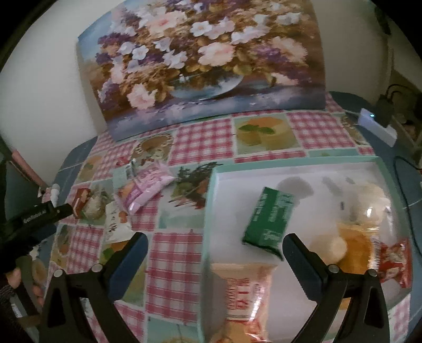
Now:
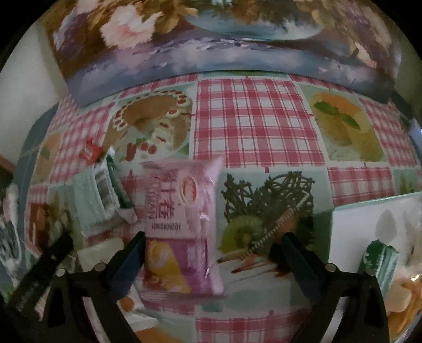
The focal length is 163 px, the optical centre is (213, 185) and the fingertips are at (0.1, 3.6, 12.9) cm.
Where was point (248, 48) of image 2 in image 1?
[203, 104]
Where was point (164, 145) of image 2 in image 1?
[158, 158]
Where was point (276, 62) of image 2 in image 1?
[219, 108]
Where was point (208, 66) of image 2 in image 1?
[184, 118]
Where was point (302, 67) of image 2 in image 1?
[237, 107]
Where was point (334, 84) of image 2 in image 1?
[265, 110]
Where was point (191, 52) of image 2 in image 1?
[174, 111]
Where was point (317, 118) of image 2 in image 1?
[237, 135]
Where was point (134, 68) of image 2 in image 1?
[147, 120]
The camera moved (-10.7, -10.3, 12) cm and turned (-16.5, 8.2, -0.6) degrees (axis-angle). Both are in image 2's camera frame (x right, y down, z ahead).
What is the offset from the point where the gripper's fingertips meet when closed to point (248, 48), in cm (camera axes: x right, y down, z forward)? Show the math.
Same point in image 1: (203, 104)
Lens distortion: too large to triangulate
Depth by eye ≈ 14.2 cm
Right of the camera ≈ 4.3 cm
Down from the camera ≈ -16.7 cm
From the fingertips = (right, down, depth) - fingertips = (4.3, -16.7, 14.2) - (0.1, 3.6, 12.9) = (4.2, -20.3, 1.3) cm
Would closing now pinch that exact spot? no
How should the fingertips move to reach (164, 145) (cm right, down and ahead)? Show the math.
Same point in image 1: (158, 158)
Lens distortion: small
Corrected for the turn = (158, 158) rotated by (16.5, -8.2, 0.6) degrees = (124, 101)
Shift in y = 101 - 145 = -44 px
Pixels from centre = 101 - 185 = -84 px
Depth = (focal length × move down - pixels from centre × move ahead) / shift = (163 × (-10.3) - (-84) × 12) / (-44) = (-1678.9 - (-1008)) / (-44) = -670.9 / (-44) = 15.2 cm
Right of the camera ≈ -4.8 cm
Down from the camera ≈ -4.0 cm
From the fingertips = (right, down, depth) - fingertips = (-4.8, -4.0, 15.2) - (0.1, 3.6, 12.9) = (-4.9, -7.6, 2.3) cm
Would closing now pinch that exact spot? no
